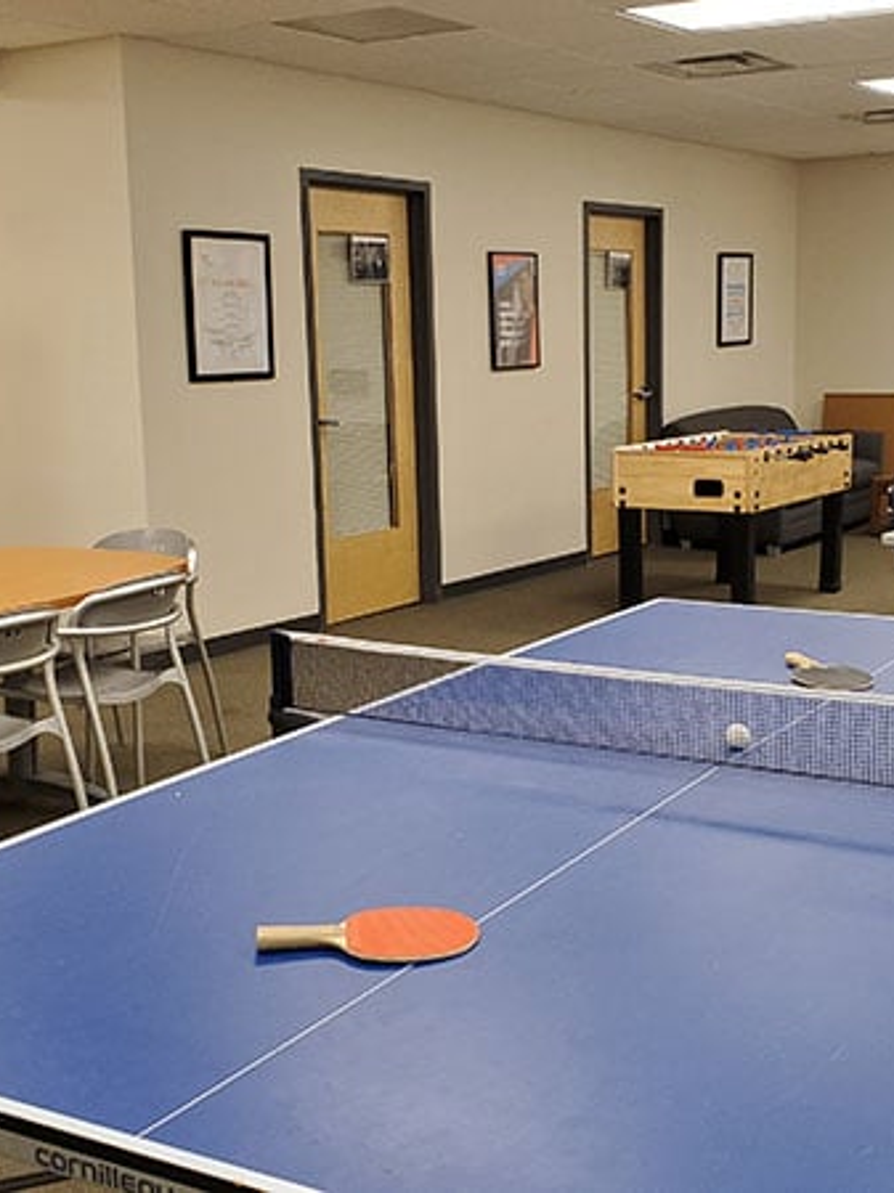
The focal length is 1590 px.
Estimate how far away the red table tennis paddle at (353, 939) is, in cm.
181.4
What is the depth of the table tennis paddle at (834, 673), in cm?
302.9
